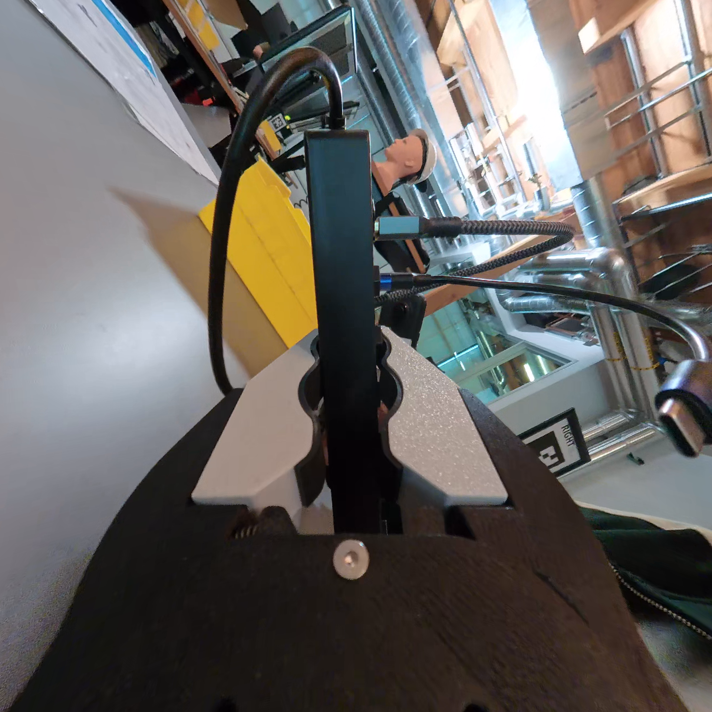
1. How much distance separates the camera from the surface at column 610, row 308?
About 237.1 centimetres from the camera.
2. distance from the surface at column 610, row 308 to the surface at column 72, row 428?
I get 312.6 centimetres.
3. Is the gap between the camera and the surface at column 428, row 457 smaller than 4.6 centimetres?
no
